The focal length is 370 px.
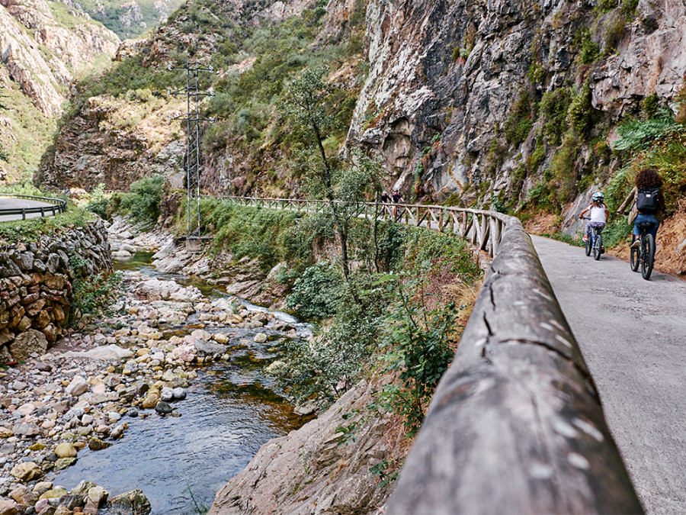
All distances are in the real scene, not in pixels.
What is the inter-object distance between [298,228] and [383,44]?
21337 millimetres

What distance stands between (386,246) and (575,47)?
10.4m

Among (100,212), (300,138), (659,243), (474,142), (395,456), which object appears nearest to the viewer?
(395,456)

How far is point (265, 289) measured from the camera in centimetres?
1880

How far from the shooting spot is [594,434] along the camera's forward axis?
2.00 feet

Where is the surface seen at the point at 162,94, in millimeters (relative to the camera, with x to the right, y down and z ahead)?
(-24930, -22453, 51312)

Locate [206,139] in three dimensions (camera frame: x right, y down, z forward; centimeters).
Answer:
(-1523, -1315, 4131)

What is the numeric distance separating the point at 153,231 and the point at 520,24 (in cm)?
3314

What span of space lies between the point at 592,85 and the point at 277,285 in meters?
15.1

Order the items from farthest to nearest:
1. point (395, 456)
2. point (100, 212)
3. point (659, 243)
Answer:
point (100, 212) → point (659, 243) → point (395, 456)

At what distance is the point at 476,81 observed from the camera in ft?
62.7

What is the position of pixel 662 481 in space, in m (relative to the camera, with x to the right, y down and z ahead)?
(1.60, 1.12, 1.85)

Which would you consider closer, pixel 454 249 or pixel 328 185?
pixel 454 249

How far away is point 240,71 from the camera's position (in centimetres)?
5169

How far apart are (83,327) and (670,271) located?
14922mm

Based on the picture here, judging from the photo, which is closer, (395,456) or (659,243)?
(395,456)

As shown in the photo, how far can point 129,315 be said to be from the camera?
13.8 meters

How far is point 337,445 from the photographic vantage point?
4762 millimetres

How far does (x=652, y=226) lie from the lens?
19.3 feet

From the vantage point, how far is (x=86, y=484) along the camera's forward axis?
614cm

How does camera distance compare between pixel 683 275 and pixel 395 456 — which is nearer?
pixel 395 456

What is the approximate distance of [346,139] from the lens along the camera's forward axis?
2777 cm

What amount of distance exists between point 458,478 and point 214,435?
8.63 metres
